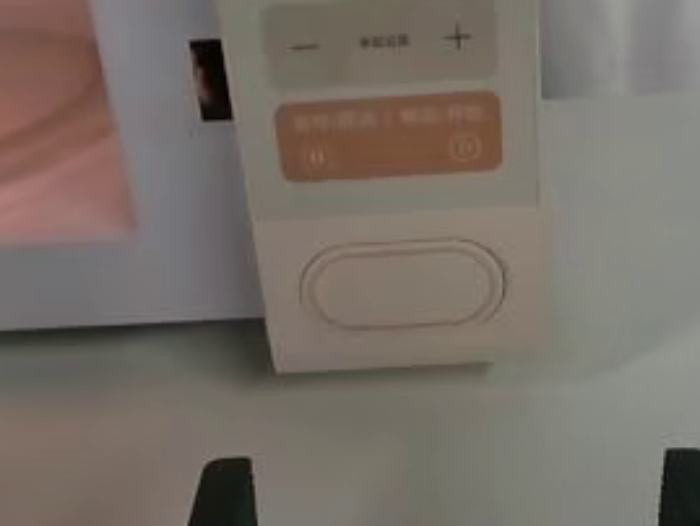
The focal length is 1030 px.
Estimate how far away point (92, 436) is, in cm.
30.4
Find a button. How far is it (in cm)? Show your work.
Location: (373, 287)
Opposite edges: (302, 289), (505, 282)
Size in pixels = √((505 − 302)² + (289 − 282)²) = 203 px
Real size ≈ 5.8 cm
Distance from the camera = focal length × real size ÷ size in pixels = 1030 × 5.8 ÷ 203 = 29.4 cm
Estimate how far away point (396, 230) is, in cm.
28.4
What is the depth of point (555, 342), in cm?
33.3
